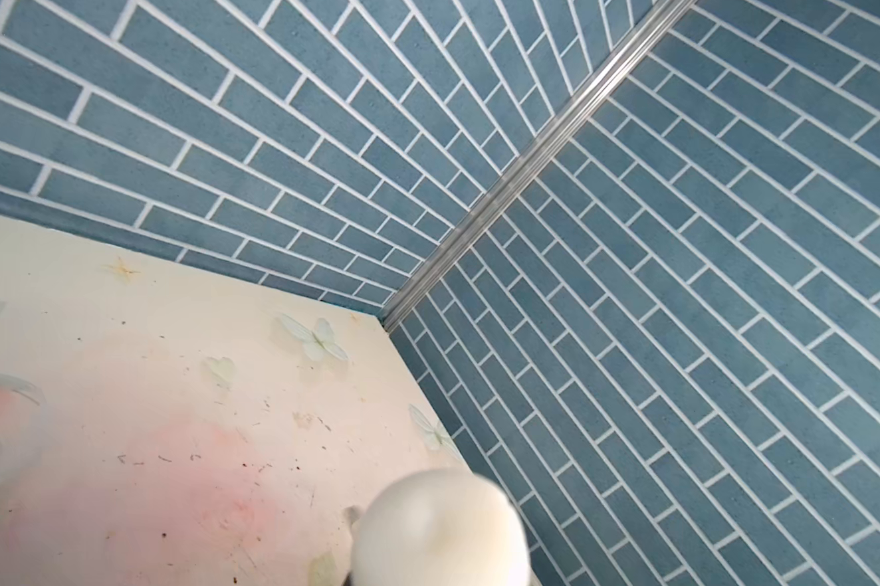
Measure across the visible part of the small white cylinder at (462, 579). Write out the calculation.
True span ≈ 2.7 cm
Endpoints: (351, 579), (529, 579)
Apparent span = 529 − 351 = 178 px
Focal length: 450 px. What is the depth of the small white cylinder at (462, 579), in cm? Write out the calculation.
Depth = focal length × true span / apparent span = 450 × 2.7 / 178 = 6.8 cm
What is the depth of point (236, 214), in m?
0.554
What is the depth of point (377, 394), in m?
0.663
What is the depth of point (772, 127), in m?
0.622
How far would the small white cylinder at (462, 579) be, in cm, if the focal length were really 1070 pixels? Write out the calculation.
Depth = focal length × true span / apparent span = 1070 × 2.7 / 178 = 16.2 cm
